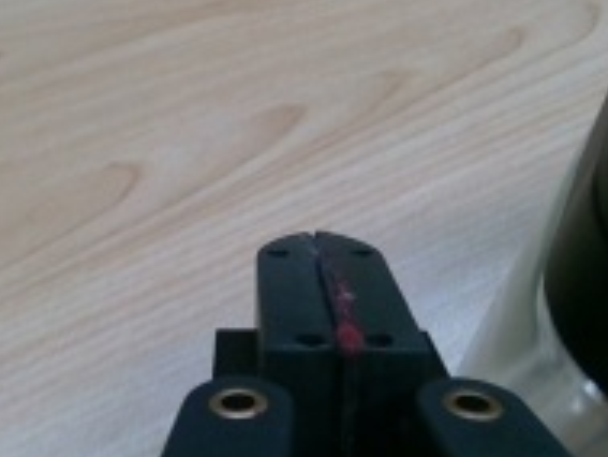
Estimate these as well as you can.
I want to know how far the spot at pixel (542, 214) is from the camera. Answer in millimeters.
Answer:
181 millimeters
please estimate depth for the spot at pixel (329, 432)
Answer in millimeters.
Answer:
80 millimeters
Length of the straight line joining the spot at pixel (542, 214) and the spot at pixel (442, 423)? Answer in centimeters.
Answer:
12.2 centimeters
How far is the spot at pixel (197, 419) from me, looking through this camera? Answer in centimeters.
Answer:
6.9 centimeters
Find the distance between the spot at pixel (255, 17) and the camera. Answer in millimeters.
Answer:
226 millimeters
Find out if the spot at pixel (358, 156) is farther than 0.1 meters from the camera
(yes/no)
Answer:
yes
